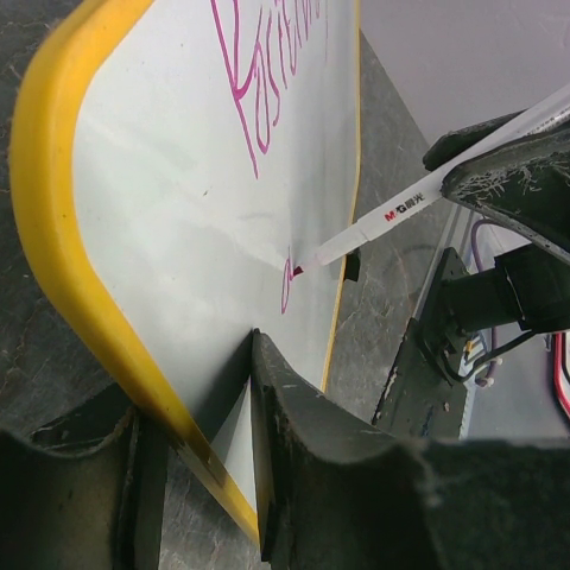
Find which of the whiteboard at 215,165 and the marker at 567,101 is closer to the robot's fingertips.
The whiteboard

